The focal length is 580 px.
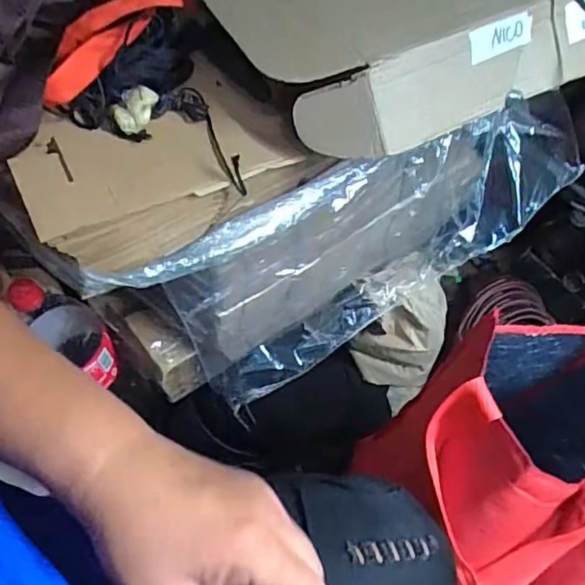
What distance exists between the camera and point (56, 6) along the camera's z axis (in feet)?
1.588

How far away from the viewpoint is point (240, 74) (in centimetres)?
49.7

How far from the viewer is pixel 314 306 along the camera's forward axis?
681 millimetres

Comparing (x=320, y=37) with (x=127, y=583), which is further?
(x=320, y=37)

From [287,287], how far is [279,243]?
0.323 ft

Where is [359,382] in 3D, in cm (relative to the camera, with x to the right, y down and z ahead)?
(10.4, 13.9, 88.3)

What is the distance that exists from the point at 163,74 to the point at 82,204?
0.137 metres

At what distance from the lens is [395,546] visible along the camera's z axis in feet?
1.201

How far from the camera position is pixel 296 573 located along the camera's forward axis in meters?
0.253

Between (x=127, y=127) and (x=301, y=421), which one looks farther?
(x=301, y=421)

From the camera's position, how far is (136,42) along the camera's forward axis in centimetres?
48.7

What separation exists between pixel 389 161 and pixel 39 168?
0.980 feet

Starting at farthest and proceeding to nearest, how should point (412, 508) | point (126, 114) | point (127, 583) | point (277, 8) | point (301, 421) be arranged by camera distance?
1. point (301, 421)
2. point (277, 8)
3. point (126, 114)
4. point (412, 508)
5. point (127, 583)

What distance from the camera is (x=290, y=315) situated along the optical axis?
0.660 meters

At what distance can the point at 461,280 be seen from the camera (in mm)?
1001

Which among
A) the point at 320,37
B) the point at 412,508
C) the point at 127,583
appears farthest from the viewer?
the point at 320,37

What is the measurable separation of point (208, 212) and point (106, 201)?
0.081 m

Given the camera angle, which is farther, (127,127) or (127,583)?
(127,127)

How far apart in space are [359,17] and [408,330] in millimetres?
402

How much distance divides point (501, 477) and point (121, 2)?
0.474 meters

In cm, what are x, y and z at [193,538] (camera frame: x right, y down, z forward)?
(-4.4, 10.9, 25.4)

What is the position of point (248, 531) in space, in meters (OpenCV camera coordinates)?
(-0.020, 0.106, 0.254)

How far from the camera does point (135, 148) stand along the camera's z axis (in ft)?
1.529
